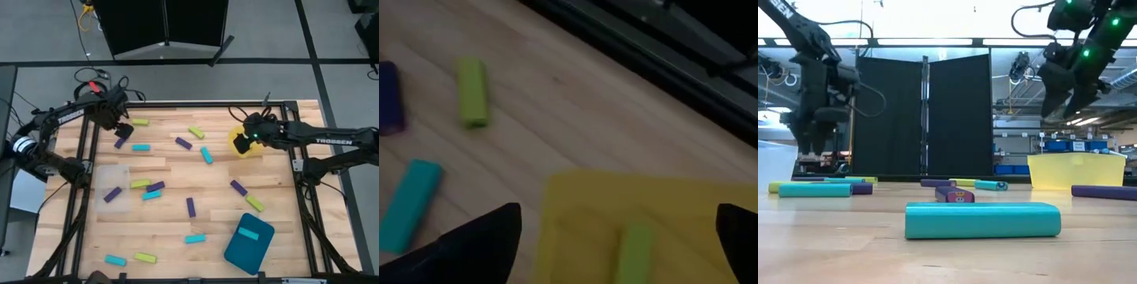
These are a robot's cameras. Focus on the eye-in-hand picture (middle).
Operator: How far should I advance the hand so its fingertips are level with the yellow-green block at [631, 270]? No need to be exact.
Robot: About 0.09 meters.
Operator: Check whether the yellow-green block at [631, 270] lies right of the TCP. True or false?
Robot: True.
